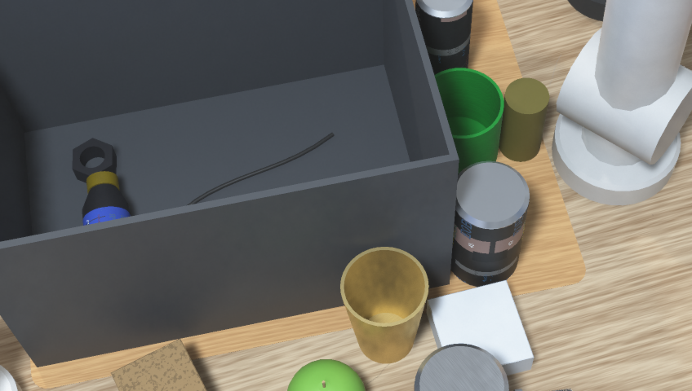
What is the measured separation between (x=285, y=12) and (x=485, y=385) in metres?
0.405

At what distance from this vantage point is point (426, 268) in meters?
1.069

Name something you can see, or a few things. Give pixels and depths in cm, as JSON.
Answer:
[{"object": "can", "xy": [488, 222], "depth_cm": 100.1}]

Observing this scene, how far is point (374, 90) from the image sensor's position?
1.215m

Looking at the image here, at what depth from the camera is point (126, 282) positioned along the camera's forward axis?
979 millimetres

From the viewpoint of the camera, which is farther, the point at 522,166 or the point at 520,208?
the point at 522,166

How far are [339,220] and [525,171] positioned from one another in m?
0.273

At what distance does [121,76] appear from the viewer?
1162mm

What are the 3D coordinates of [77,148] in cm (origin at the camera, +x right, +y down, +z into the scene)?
(-26.1, -4.5, 117.1)

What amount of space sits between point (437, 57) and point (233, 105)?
21.4 cm

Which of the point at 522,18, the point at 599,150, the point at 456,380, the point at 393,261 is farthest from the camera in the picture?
the point at 522,18

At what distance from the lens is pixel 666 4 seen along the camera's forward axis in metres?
0.896

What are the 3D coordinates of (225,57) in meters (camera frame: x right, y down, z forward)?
(-0.116, -0.134, 1.168)

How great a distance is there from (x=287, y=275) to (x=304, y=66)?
0.267m

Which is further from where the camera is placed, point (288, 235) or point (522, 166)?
point (522, 166)

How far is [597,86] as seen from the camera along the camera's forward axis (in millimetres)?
1049

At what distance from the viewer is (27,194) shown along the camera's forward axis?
3.814 feet

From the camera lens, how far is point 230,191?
1.163 meters
